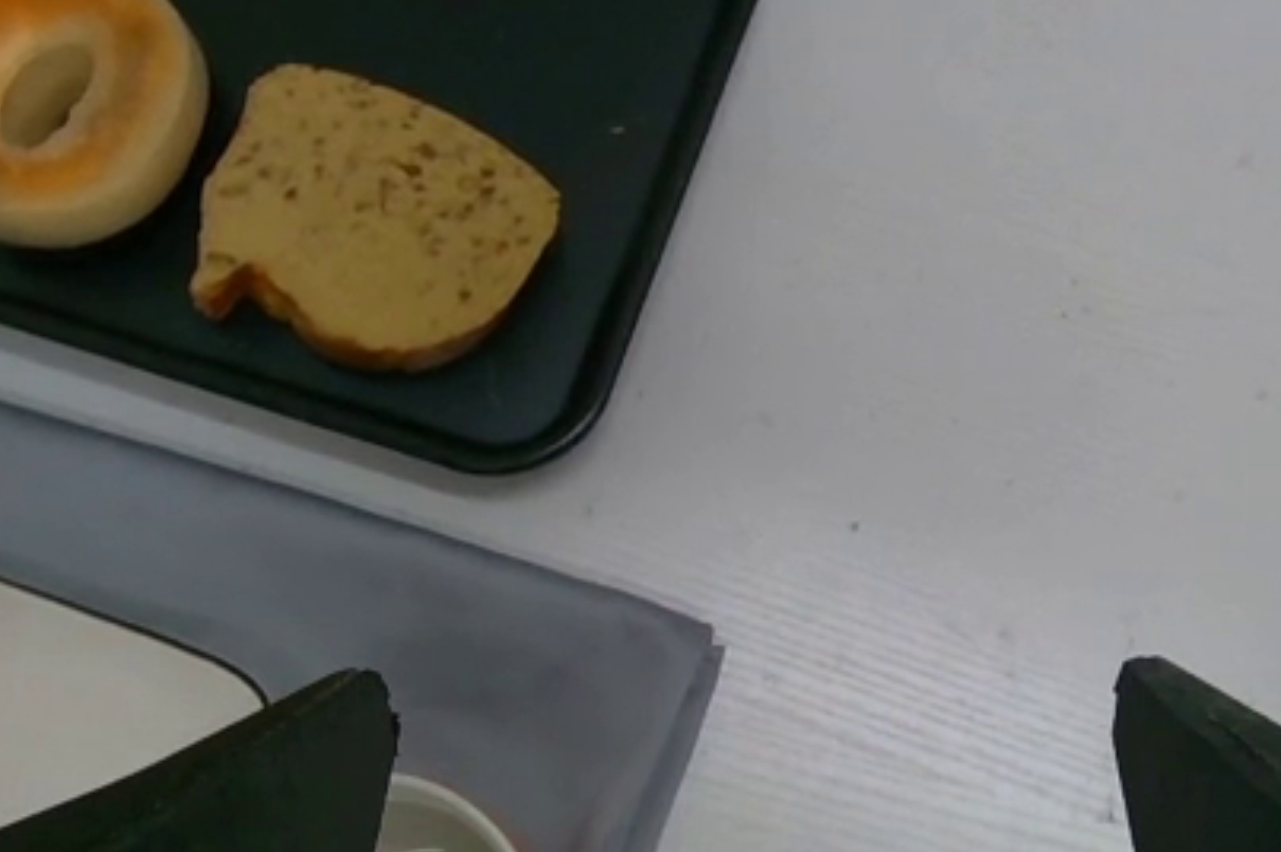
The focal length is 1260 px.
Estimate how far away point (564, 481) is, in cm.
40.7
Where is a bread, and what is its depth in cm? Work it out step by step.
Position in the image: (376, 220)
Edge pixels: (217, 171), (523, 286)
Apparent span = sqrt((523 - 217)**2 + (286 - 171)**2) = 327 px
Actual span ~ 10.6 cm
Distance = focal length * actual span / apparent span = 1260 * 10.6 / 327 = 40.8 cm
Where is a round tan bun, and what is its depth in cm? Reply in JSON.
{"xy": [58, 106], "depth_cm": 40.0}
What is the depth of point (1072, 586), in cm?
41.5
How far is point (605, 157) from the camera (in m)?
0.437
